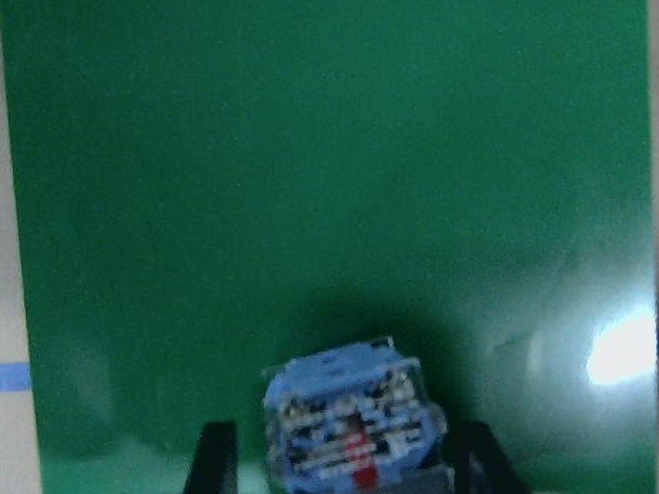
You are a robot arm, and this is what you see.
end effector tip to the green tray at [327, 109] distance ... 8.3 cm
